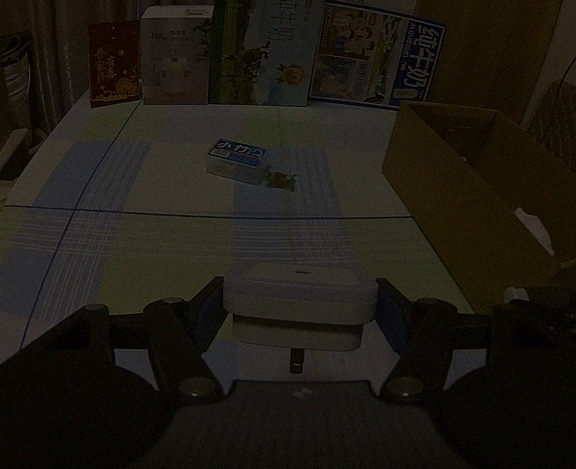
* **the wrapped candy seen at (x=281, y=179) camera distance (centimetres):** 49.1
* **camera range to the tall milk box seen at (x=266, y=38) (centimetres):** 57.9
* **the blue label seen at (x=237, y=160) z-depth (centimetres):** 48.0
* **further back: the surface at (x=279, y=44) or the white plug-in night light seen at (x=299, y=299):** surface at (x=279, y=44)
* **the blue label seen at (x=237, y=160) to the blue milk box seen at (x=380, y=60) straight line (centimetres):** 41.3
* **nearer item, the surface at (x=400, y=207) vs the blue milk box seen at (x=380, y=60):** surface at (x=400, y=207)
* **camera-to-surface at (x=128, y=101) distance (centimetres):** 62.9
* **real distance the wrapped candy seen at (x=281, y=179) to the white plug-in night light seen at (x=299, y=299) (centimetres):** 37.7
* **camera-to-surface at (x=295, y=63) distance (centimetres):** 62.5
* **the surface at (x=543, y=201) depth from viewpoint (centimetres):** 45.0
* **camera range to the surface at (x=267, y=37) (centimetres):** 57.7
